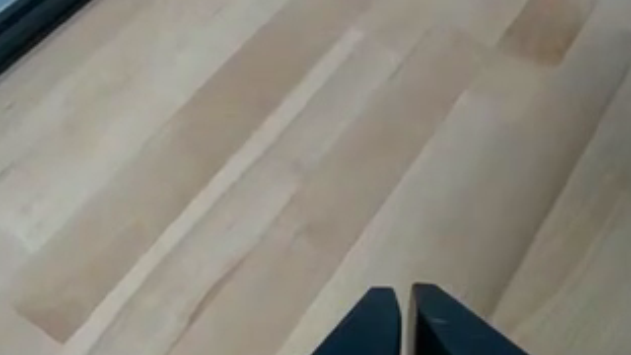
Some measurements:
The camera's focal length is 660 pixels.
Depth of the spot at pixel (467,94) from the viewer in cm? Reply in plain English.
About 47.1 centimetres.
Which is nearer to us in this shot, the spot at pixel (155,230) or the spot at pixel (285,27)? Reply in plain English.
The spot at pixel (155,230).
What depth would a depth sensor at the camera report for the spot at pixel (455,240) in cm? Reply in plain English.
Roughly 41.7 centimetres from the viewpoint.
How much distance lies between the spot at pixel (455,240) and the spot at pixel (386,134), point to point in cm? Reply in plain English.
8.5 centimetres
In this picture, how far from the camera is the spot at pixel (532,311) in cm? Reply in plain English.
Close to 35.6 centimetres.
